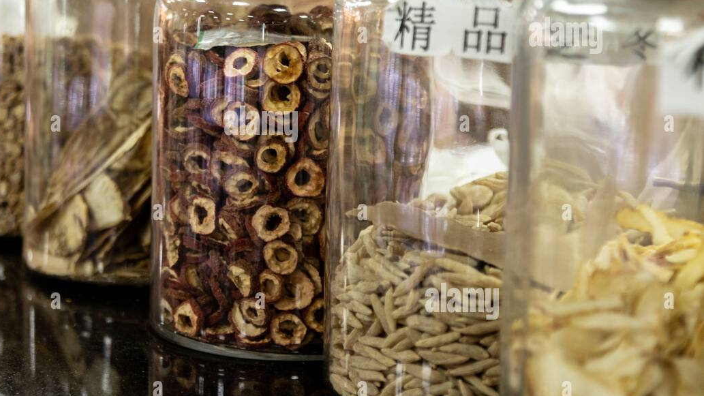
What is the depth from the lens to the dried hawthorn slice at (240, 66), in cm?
87.9
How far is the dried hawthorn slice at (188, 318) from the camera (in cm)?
93.3
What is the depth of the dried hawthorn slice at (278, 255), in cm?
88.6
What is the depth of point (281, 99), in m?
0.875
